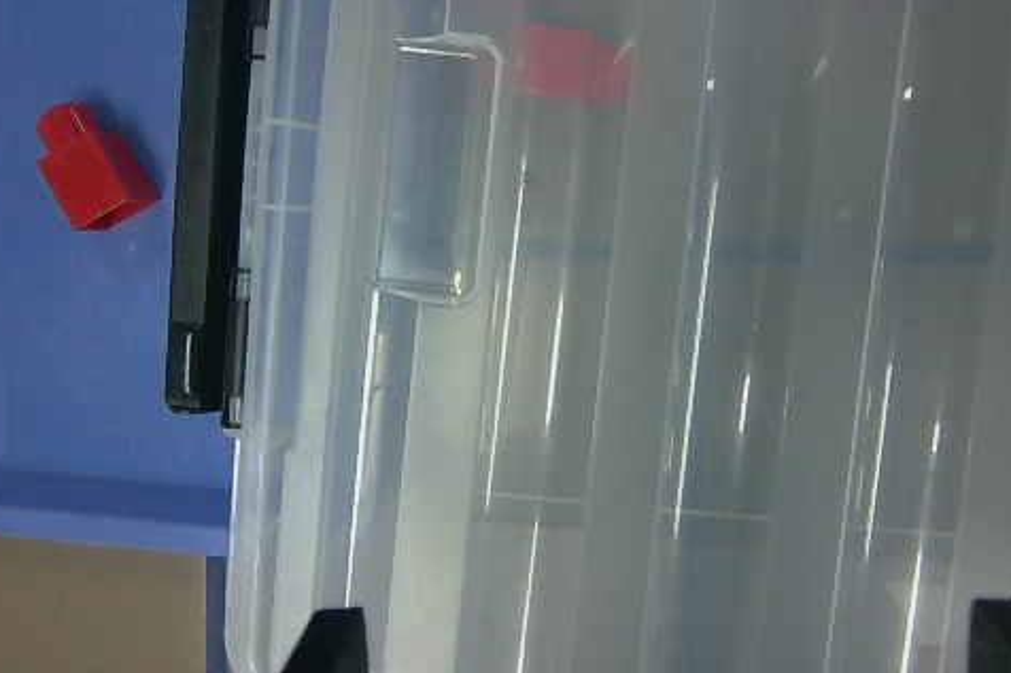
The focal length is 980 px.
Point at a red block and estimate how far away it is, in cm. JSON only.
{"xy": [96, 177], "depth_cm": 45.7}
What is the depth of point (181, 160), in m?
0.335
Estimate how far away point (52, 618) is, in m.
0.501
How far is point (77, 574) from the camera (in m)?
0.498
